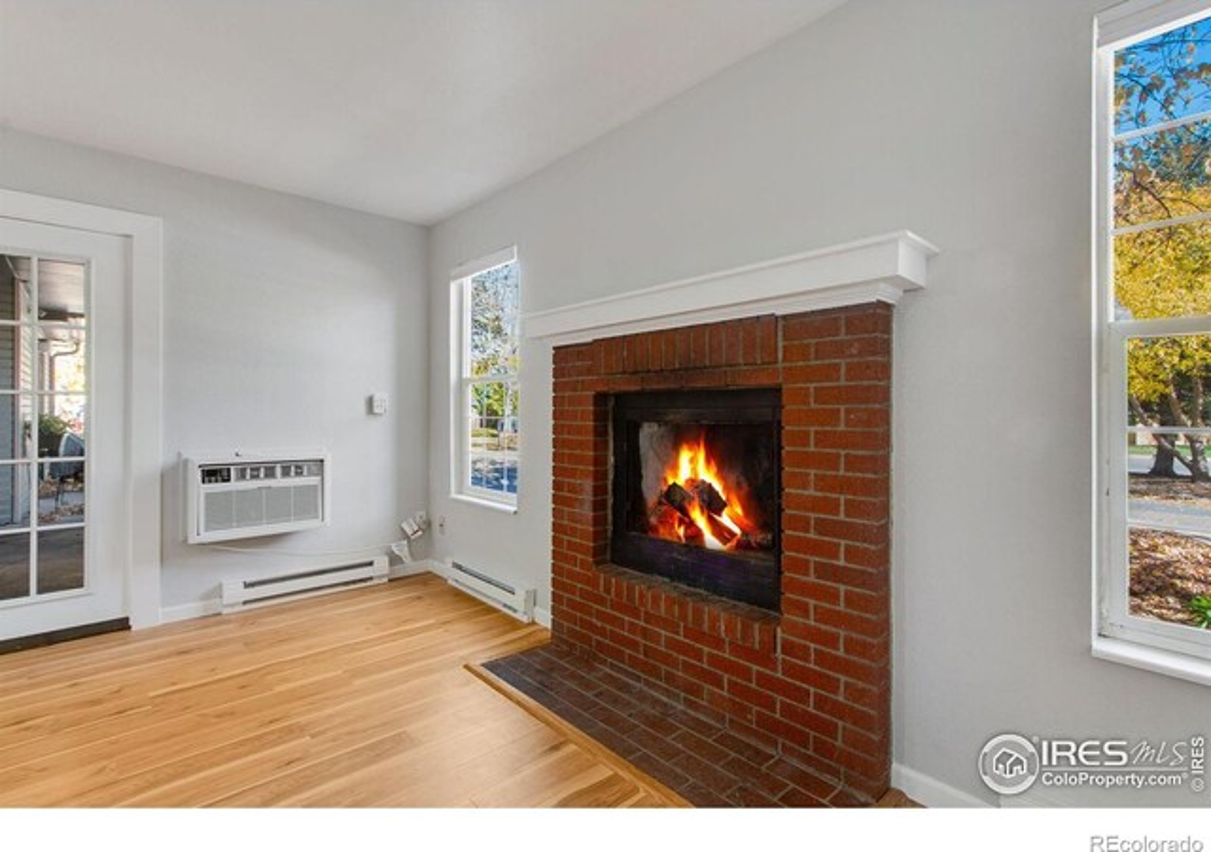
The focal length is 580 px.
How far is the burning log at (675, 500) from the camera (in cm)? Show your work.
Edge pixels: (661, 495), (691, 517)
True span ≈ 16.0 cm
Apparent span = √((691 − 661)² + (517 − 495)²) = 37 px
Depth = focal length × true span / apparent span = 580 × 16.0 / 37 = 250.8 cm
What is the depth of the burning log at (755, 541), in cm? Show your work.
Edge pixels: (737, 542), (773, 541)
True span ≈ 14.0 cm
Apparent span = √((773 − 737)² + (542 − 541)²) = 36 px
Depth = focal length × true span / apparent span = 580 × 14.0 / 36 = 225.6 cm
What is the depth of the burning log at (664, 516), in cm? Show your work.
Edge pixels: (648, 517), (685, 517)
True span ≈ 16.5 cm
Apparent span = 685 − 648 = 37 px
Depth = focal length × true span / apparent span = 580 × 16.5 / 37 = 258.6 cm
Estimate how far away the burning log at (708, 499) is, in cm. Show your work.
Edge pixels: (690, 478), (721, 515)
True span ≈ 19.6 cm
Apparent span = √((721 − 690)² + (515 − 478)²) = 48 px
Depth = focal length × true span / apparent span = 580 × 19.6 / 48 = 236.8 cm
